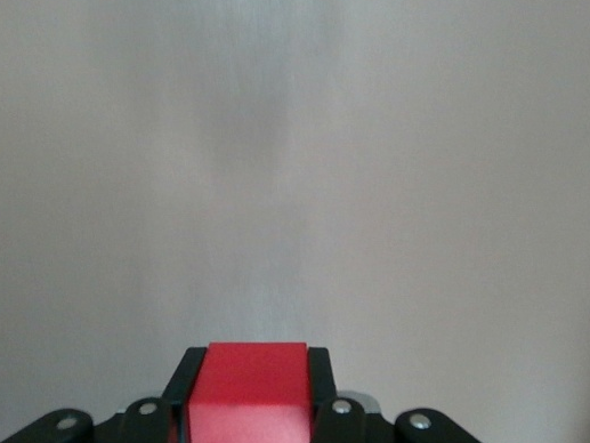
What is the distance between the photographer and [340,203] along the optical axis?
0.878 feet

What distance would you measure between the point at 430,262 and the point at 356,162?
8.2 centimetres

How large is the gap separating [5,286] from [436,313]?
269mm

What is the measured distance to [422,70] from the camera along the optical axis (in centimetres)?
25.4

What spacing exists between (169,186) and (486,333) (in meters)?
0.234

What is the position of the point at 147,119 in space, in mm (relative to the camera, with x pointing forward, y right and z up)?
(239, -80, 56)

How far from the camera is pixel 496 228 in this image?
0.288 m

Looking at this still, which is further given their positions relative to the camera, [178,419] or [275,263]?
[275,263]

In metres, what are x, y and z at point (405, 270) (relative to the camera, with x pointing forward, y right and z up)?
(0.284, 0.071, -0.031)

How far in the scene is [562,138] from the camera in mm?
281

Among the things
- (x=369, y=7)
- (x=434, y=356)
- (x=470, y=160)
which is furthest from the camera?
(x=434, y=356)

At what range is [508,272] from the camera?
0.298m

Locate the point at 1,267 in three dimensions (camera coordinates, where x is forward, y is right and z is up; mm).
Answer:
(251, -170, -27)

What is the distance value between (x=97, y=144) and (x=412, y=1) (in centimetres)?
19.0

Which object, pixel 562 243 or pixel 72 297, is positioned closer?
pixel 72 297

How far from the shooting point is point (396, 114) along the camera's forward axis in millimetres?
259

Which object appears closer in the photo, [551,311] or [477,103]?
[477,103]

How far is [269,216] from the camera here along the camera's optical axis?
0.263 m

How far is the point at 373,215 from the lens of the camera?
10.71 inches

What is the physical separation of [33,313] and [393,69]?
0.255 m

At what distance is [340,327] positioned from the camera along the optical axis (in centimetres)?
28.7

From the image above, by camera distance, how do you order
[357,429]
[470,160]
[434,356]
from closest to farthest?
[357,429] < [470,160] < [434,356]

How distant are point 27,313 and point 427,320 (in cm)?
25.1
